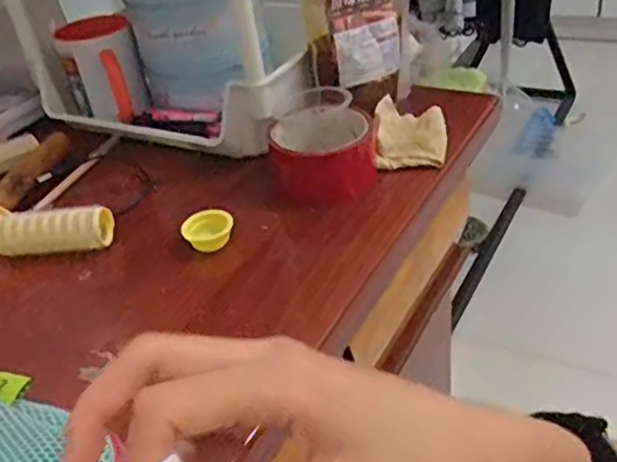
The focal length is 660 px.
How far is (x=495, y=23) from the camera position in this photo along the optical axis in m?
1.398

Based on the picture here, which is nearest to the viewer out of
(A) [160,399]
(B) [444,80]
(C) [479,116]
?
(A) [160,399]

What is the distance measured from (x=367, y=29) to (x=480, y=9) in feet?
3.082

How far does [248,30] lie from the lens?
0.511 m

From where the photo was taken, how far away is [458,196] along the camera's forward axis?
63.3cm

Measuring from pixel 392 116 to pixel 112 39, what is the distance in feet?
0.956

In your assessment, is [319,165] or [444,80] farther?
[444,80]

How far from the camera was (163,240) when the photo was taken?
508 millimetres

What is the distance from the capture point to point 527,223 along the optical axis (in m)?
1.900

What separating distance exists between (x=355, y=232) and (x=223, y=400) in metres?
0.338

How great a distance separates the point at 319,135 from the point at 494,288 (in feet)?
5.073

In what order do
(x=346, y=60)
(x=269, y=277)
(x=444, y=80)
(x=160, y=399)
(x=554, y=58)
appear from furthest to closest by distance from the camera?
(x=554, y=58) > (x=444, y=80) > (x=346, y=60) > (x=269, y=277) > (x=160, y=399)

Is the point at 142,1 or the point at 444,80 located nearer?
the point at 142,1

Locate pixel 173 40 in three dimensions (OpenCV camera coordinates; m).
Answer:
(-0.125, -0.176, 0.607)

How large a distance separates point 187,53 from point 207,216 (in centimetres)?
19.5

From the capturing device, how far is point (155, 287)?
18.84 inches

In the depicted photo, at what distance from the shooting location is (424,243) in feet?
1.928

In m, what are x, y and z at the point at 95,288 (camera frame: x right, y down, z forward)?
(-0.158, 0.043, 0.485)

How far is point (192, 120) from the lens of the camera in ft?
2.075

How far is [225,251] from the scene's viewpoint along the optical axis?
49.6 cm

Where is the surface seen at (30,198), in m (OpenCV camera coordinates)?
(-0.237, -0.028, 0.558)

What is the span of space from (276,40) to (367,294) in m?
0.295

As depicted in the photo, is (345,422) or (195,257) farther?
(195,257)
